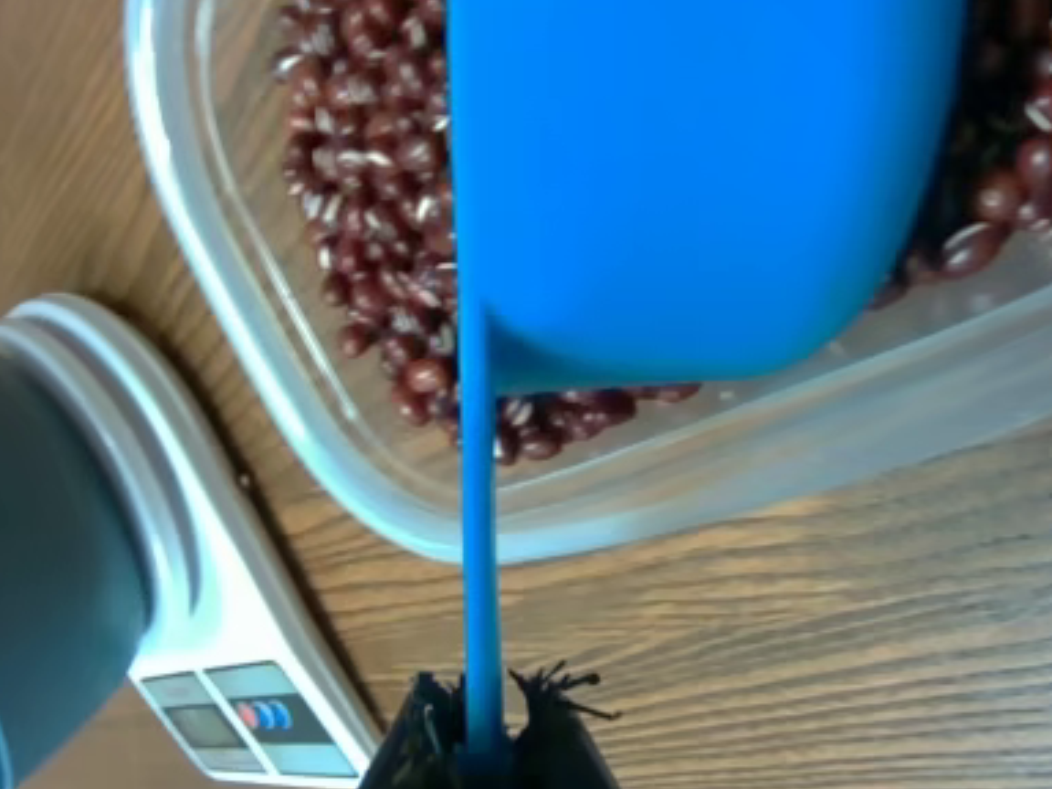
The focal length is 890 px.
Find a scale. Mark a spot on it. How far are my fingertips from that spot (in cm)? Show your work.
Where the fingertips would meet: at (513, 736), depth: about 9.5 cm
Scale: at (239, 678), depth: about 34.4 cm
Ahead = object depth - fingertip depth = 34.4 - 9.5 = 24.9 cm
Right of the fingertips: about -10.7 cm
Down from the fingertips: about 6.9 cm
Total distance = sqrt(ahead^2 + right^2 + down^2) = sqrt(24.9^2 + (-10.7)^2 + 6.9^2) = 28.0 cm
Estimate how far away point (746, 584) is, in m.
0.205
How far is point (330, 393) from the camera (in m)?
0.160
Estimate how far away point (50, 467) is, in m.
0.281
